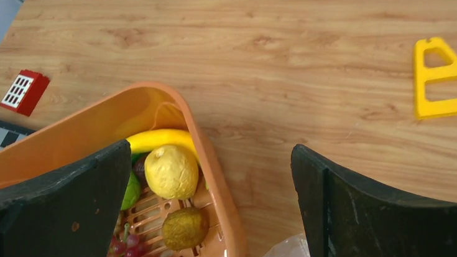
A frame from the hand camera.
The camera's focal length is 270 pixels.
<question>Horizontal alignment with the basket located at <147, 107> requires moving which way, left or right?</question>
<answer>Left</answer>
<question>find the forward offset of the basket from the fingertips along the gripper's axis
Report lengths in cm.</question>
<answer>Around 16.7 centimeters</answer>
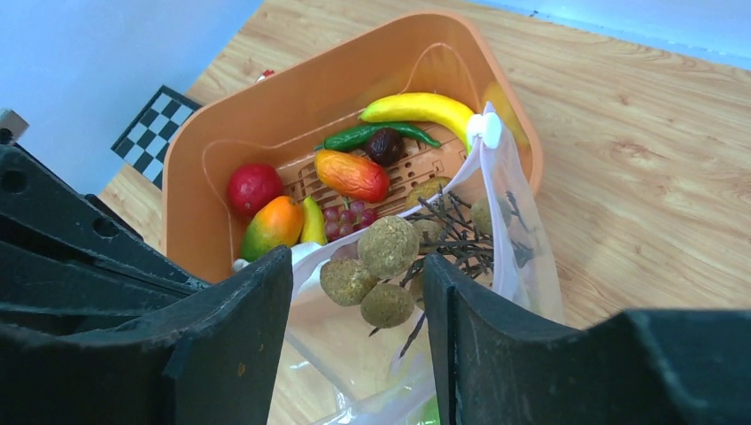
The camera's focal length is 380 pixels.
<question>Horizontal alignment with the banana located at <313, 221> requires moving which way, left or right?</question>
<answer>Left</answer>
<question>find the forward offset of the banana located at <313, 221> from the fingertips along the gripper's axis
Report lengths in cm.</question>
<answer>Around 21.0 centimeters</answer>
